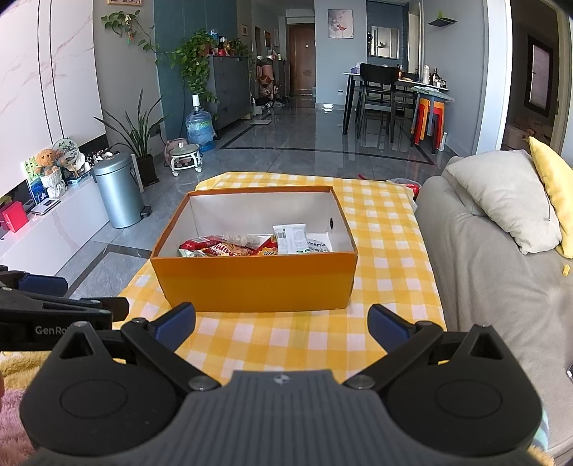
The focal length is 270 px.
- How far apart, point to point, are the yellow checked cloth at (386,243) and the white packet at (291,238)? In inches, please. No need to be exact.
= 9
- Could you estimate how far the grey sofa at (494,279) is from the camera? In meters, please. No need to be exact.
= 0.47
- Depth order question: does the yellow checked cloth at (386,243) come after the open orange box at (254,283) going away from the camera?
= Yes
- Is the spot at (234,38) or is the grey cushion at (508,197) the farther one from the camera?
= spot at (234,38)
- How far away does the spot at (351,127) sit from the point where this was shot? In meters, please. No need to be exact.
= 3.16
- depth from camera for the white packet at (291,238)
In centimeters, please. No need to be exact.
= 49
